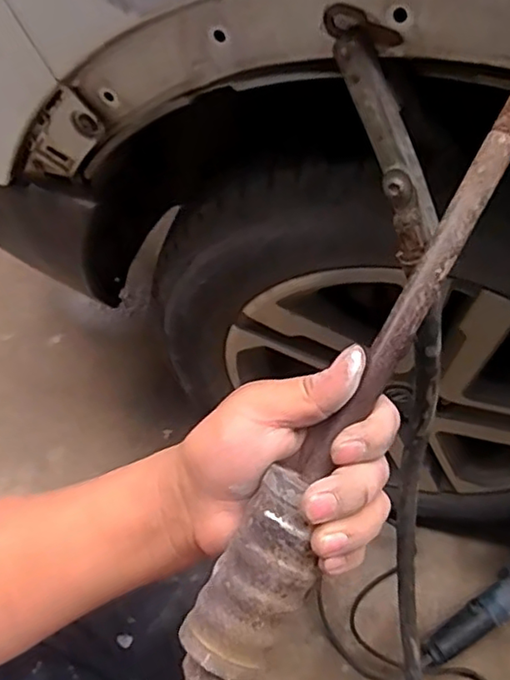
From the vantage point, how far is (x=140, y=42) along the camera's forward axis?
514 mm

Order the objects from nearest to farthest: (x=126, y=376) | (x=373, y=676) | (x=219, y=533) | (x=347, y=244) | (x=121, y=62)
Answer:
(x=219, y=533) → (x=121, y=62) → (x=347, y=244) → (x=373, y=676) → (x=126, y=376)

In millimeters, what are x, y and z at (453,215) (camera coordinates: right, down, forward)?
(100, -61, 315)

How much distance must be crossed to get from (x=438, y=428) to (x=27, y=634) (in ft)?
2.013

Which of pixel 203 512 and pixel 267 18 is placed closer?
pixel 203 512

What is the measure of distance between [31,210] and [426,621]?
0.867 m

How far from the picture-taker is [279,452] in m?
0.314

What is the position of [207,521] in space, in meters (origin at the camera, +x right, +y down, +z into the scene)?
(-0.025, 0.098, 0.324)

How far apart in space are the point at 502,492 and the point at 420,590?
0.250m

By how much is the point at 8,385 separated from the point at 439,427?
88.5 centimetres

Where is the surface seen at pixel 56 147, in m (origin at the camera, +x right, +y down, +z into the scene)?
(-0.188, -0.178, 0.642)

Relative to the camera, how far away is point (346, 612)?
99.6cm

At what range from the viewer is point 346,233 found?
585 mm

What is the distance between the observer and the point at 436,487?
962mm

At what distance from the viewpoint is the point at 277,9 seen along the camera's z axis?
0.443 metres

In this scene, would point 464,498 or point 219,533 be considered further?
point 464,498

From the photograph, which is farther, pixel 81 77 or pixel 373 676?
pixel 373 676

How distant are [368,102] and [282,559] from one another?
0.316m

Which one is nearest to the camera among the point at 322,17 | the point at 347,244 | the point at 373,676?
the point at 322,17

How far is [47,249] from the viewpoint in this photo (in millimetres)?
811

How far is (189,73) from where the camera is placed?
1.706ft

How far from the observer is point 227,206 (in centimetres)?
65.8

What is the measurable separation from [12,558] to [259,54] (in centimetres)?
38.0
